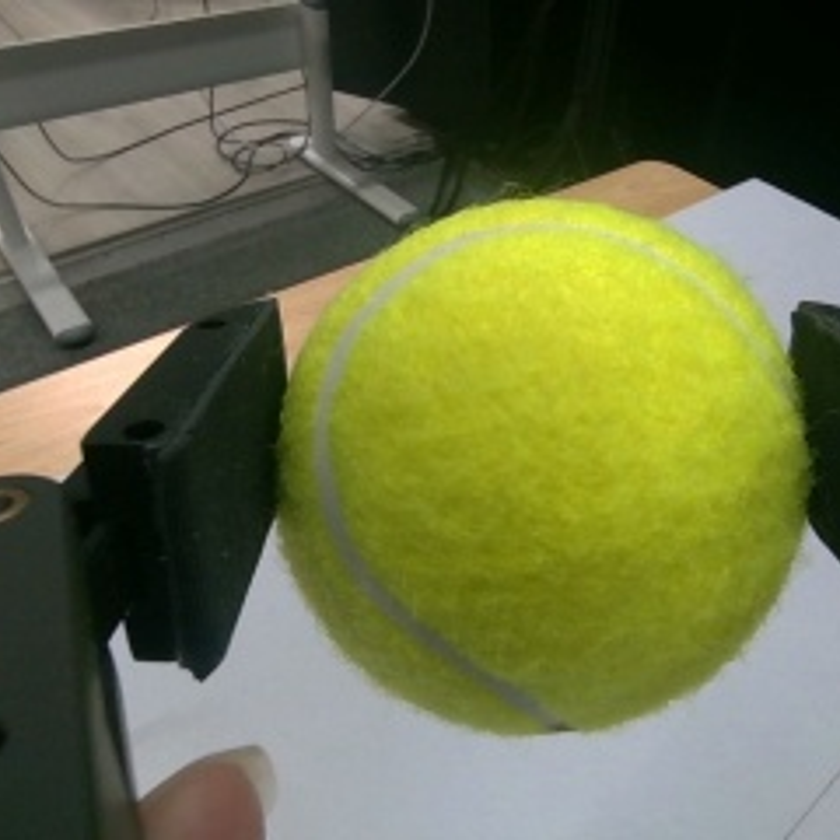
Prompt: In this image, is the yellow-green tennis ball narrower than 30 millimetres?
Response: No

